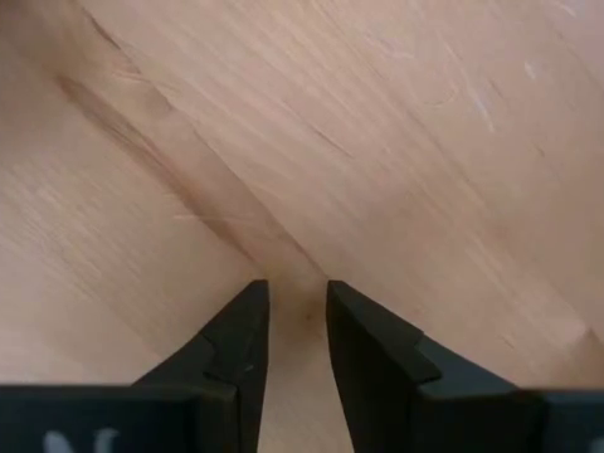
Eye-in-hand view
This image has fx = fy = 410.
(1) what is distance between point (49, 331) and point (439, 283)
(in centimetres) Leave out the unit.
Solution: 10.8
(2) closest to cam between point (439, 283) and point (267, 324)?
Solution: point (267, 324)
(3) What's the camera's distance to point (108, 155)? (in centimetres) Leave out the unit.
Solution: 10.1
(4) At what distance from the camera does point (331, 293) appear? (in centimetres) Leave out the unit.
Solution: 10.1
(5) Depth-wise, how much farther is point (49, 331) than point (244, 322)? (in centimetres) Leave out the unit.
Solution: 2.6
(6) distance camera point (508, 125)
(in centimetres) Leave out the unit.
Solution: 12.2
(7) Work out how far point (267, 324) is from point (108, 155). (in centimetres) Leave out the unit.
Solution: 6.0
